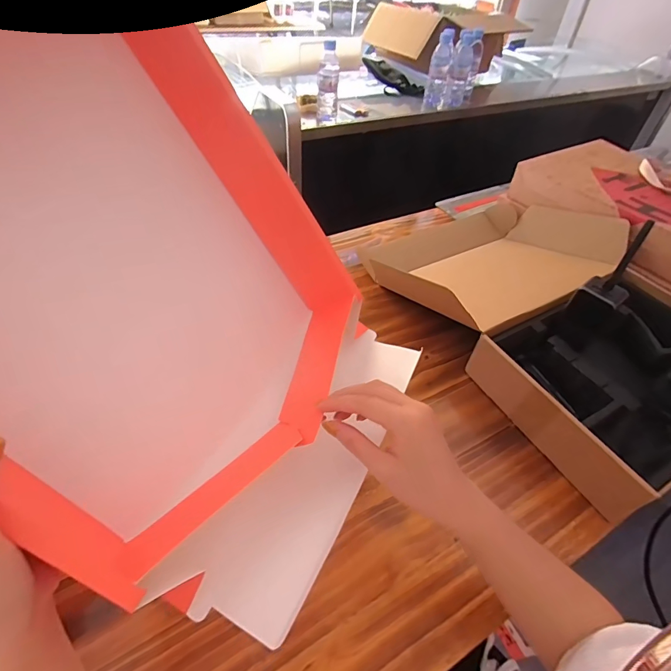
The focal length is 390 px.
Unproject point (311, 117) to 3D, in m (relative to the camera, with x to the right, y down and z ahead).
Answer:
(-0.069, -0.632, 1.130)

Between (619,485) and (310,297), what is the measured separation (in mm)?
403

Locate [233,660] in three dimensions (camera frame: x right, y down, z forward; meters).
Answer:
(-0.095, 0.303, 0.364)

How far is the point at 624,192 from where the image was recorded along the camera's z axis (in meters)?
0.73

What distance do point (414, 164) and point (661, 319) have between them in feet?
5.67

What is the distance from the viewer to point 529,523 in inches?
18.33

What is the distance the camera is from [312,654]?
0.37m

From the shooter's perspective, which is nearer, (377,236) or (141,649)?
(141,649)

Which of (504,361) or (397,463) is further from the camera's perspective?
(504,361)

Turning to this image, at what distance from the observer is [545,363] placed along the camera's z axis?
0.57 metres

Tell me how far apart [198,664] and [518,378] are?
1.532 feet

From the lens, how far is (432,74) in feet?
3.99

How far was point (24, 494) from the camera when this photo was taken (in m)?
0.22

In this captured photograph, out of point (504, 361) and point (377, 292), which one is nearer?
point (504, 361)

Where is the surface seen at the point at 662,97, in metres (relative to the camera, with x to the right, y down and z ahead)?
(1.361, -0.993, 1.627)

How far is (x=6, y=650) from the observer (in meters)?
0.20

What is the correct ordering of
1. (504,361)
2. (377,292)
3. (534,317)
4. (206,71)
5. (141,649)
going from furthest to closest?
(377,292) → (534,317) → (504,361) → (141,649) → (206,71)

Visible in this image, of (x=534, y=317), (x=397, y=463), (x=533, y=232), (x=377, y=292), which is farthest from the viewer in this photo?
(x=533, y=232)

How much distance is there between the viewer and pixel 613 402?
509 mm

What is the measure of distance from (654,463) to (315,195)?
76.99 inches

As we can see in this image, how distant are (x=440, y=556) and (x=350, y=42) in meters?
1.61

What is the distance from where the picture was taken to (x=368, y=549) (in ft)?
1.41

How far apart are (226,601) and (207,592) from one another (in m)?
0.01
